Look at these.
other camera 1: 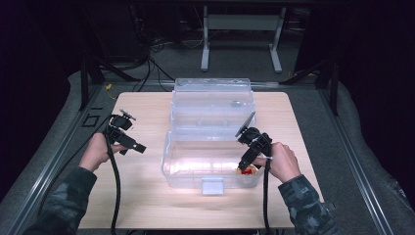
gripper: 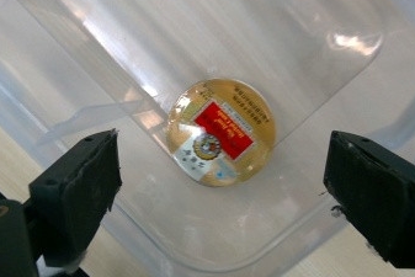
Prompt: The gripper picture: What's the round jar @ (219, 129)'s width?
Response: About 6.7 centimetres across.

